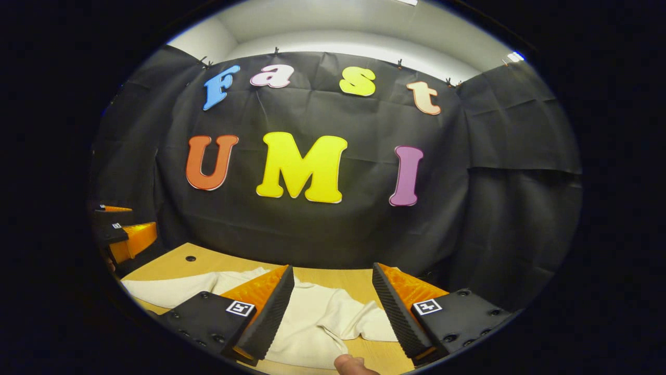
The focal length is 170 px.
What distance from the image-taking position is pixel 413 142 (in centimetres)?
68.9

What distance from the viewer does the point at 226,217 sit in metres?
0.633

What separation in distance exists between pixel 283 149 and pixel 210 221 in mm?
520

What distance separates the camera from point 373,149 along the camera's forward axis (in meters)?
0.676

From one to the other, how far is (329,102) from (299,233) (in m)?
0.671

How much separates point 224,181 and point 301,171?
362mm

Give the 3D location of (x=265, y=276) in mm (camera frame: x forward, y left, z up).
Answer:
(108, 55, -76)

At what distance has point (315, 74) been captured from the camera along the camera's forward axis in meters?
0.639

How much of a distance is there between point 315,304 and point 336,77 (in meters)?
1.094

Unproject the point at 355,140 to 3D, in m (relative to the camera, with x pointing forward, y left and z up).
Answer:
(0.669, -0.090, 0.248)

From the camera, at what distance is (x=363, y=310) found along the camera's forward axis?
392 millimetres

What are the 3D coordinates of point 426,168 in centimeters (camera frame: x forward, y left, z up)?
(70.3, -44.1, 12.7)

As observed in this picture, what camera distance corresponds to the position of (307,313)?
36.2 centimetres

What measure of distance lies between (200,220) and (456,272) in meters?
1.360

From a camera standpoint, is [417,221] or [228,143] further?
[417,221]

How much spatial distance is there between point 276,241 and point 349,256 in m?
0.340

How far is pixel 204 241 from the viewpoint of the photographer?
62.3cm

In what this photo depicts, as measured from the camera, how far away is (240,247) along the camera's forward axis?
653 millimetres

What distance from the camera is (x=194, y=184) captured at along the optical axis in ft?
1.955

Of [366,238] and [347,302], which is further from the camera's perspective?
[366,238]
